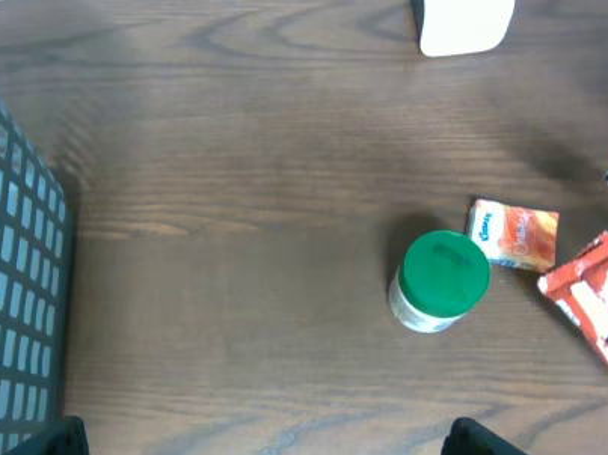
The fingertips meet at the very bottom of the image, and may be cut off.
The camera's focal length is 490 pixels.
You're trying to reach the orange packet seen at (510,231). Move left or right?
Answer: Right
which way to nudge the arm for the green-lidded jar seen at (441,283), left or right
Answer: Right
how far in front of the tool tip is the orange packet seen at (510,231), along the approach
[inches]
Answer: 13.5 inches
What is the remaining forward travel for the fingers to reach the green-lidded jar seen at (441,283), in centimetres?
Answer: 25.9 centimetres
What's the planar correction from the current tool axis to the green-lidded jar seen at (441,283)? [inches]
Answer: Right 5.4 inches, then down 3.9 inches
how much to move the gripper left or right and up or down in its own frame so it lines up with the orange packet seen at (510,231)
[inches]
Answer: Right 8.9 inches, then down 3.5 inches
